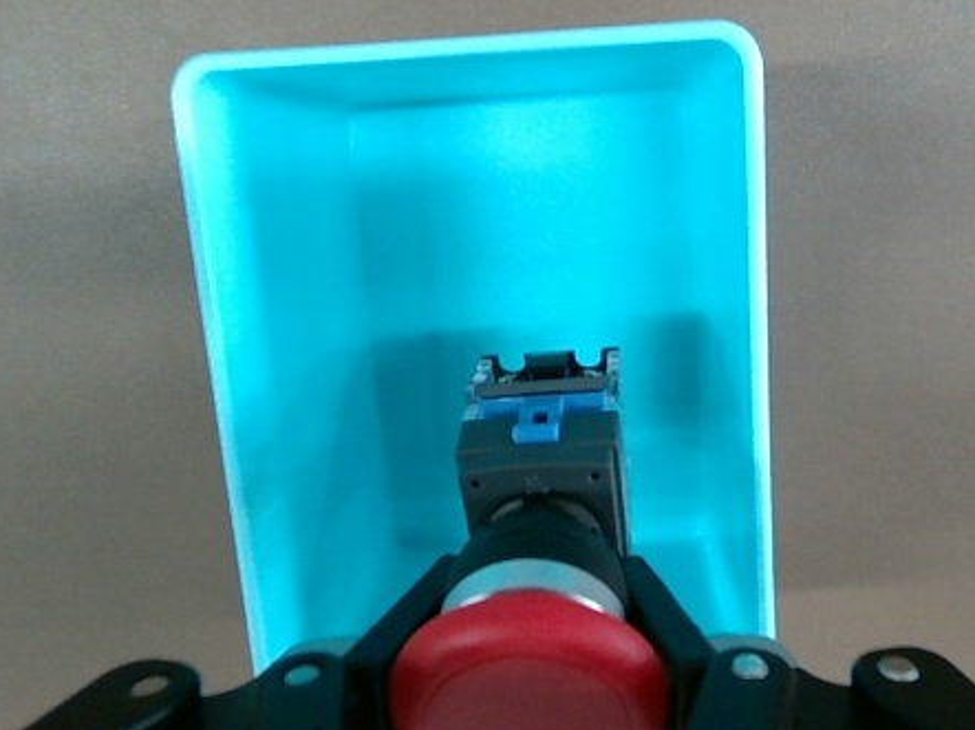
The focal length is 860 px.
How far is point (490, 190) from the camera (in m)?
0.227
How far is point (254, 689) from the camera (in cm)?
10.7
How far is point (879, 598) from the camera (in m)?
0.245
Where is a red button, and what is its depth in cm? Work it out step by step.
Position in the image: (526, 693)
Endpoints: (391, 692), (667, 692)
Apparent span = 667 - 391 = 276 px
Actual span ≈ 3.6 cm
Distance from the camera = focal length × actual span / apparent span = 860 × 3.6 / 276 = 11.2 cm
